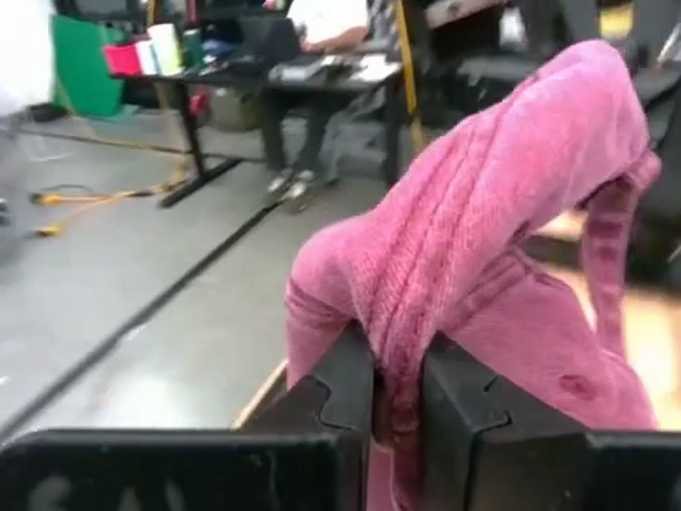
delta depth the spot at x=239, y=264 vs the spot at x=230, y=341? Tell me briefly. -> Around 0.46 meters, I think.
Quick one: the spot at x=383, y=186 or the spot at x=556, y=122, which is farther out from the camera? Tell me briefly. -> That would be the spot at x=383, y=186.
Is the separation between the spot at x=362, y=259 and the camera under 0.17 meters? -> Yep.
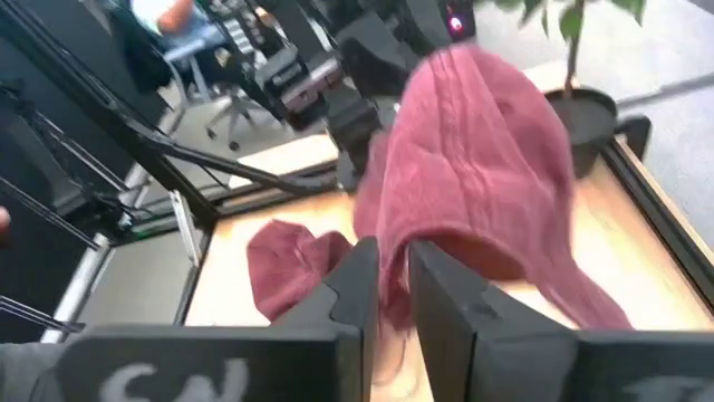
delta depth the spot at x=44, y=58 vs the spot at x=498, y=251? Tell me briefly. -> Around 0.38 meters, I think.
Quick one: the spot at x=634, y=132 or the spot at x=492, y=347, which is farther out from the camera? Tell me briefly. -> That would be the spot at x=634, y=132.
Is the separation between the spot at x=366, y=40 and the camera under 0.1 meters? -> Nope.
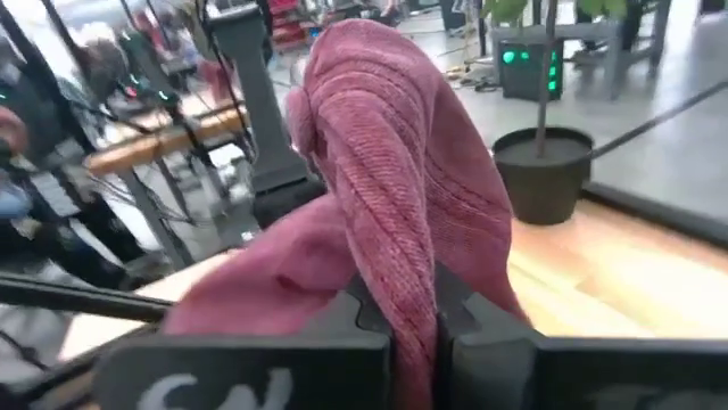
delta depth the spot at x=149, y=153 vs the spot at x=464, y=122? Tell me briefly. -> Around 1.21 meters, I think.
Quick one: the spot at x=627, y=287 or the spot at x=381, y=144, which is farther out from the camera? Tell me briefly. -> That would be the spot at x=627, y=287.
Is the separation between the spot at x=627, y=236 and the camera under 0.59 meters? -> Yep.
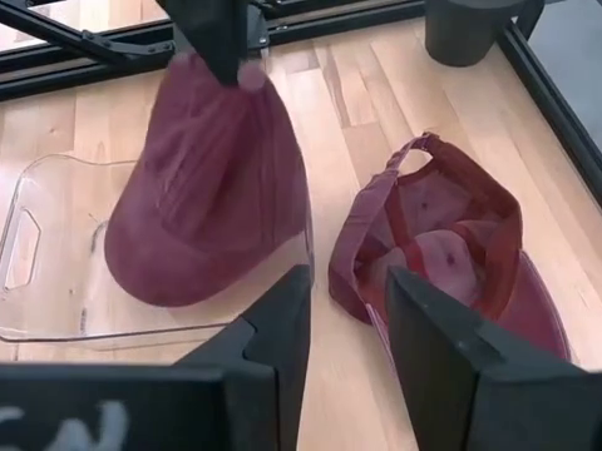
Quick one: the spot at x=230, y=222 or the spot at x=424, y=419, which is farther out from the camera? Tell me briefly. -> That would be the spot at x=230, y=222.
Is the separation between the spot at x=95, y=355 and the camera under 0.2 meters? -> Nope.
